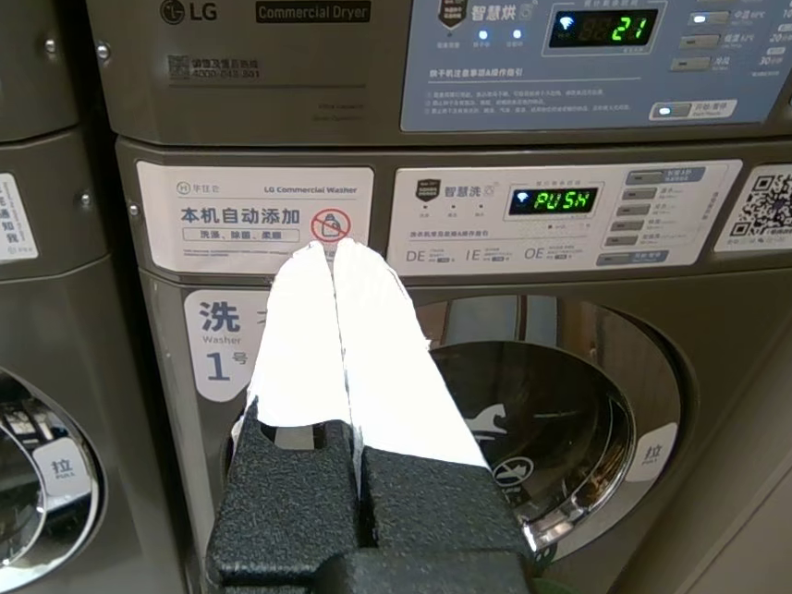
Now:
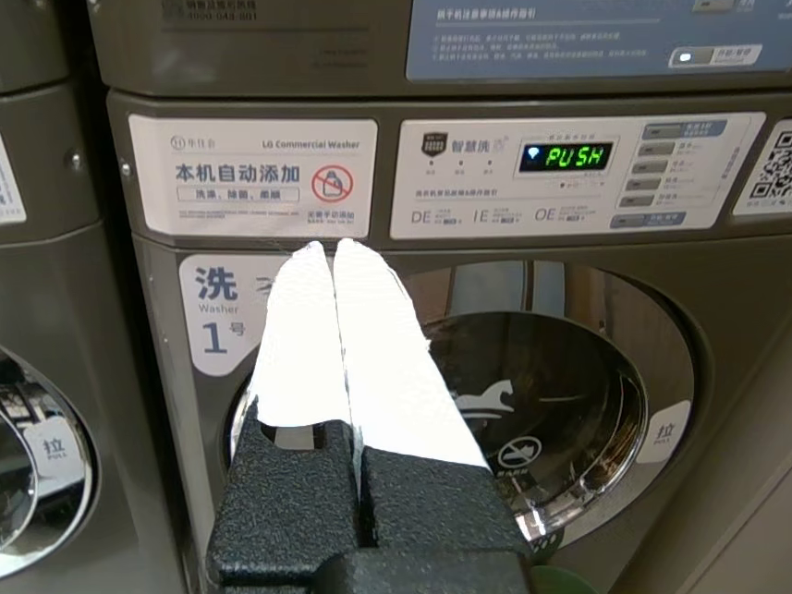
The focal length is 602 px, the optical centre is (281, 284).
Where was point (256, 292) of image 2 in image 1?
[257, 324]
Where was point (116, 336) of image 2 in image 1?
[123, 362]
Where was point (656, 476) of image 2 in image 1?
[645, 493]
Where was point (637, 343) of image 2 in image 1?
[624, 369]
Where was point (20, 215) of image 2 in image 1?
[32, 252]
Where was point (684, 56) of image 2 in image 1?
[663, 110]
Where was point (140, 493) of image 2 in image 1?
[144, 509]
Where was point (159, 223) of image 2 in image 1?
[165, 260]
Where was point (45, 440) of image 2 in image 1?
[53, 460]
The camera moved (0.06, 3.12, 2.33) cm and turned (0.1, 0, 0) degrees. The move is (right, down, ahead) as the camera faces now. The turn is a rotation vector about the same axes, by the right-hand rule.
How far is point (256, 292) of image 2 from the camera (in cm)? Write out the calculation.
In image 1: (257, 324)
Lens distortion: small
Corrected for the turn = (257, 324) rotated by (-0.1, 0, 0) degrees = (257, 325)
Disparity in y = 325 - 292 = 33 px
Pixels from centre = 325 - 284 = 41 px
Depth = (focal length * move down - pixels from centre * move ahead) / disparity = (602 * 3.12 - 41 * 2.33) / 33 = (1878.24 - 95.53) / 33 = 1782.71 / 33 = 54.0 cm
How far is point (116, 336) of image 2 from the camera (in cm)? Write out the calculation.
In image 1: (123, 362)
Lens distortion: small
Corrected for the turn = (123, 362) rotated by (-0.1, 0, 0) degrees = (123, 363)
Disparity in y = 363 - 336 = 27 px
Pixels from centre = 363 - 284 = 79 px
Depth = (focal length * move down - pixels from centre * move ahead) / disparity = (602 * 3.12 - 79 * 2.33) / 27 = (1878.24 - 184.07) / 27 = 1694.17 / 27 = 62.7 cm
